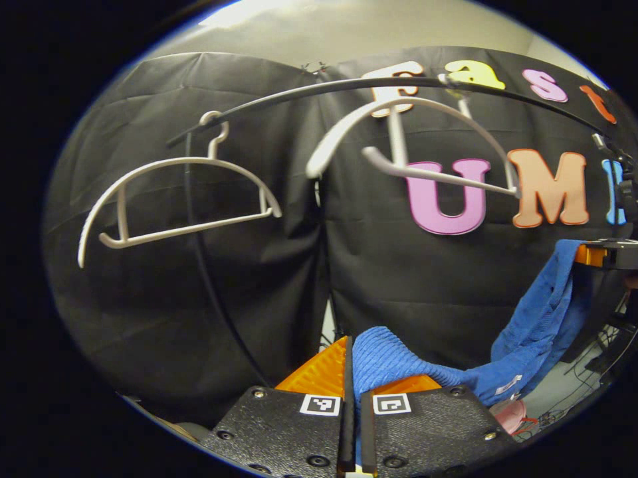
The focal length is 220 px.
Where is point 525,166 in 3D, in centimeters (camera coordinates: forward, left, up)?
(38.3, -61.4, 26.6)

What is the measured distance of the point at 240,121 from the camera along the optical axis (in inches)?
23.07

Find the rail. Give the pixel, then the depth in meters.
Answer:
(304, 93), 0.202 meters

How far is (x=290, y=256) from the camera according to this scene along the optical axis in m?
0.711

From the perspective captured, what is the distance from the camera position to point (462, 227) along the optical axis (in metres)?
0.579

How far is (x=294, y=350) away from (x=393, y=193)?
75.2cm

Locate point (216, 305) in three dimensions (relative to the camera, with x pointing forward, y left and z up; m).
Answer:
(0.269, 0.152, -0.106)

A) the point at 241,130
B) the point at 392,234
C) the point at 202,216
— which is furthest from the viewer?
the point at 392,234

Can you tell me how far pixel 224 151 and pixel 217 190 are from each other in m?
0.150

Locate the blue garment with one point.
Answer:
(516, 345)

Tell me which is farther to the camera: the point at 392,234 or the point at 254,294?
the point at 392,234

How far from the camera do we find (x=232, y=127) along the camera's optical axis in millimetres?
560

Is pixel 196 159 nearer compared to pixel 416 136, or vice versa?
pixel 196 159

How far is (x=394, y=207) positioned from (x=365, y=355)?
712 millimetres

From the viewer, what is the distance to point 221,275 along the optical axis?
509 millimetres

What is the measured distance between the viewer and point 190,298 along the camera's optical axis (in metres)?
0.449

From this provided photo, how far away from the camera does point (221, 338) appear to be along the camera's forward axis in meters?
0.491

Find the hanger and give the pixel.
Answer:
(399, 142)

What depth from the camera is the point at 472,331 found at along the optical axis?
604 millimetres

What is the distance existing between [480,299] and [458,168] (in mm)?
535
